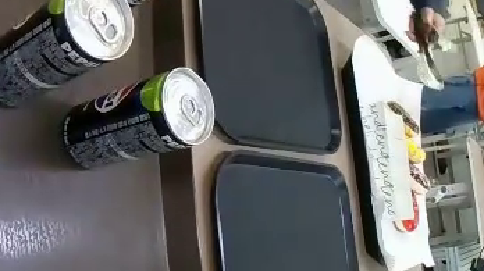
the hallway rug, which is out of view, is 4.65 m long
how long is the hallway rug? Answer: 4.65 m
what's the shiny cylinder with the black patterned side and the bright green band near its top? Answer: it's a drink can.
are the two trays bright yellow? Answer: no, they're both dark, close to black.
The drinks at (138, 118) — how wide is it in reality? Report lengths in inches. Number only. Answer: 1.8
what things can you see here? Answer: cans, dark trays, a table, a white paper with writing, colourful items and a person
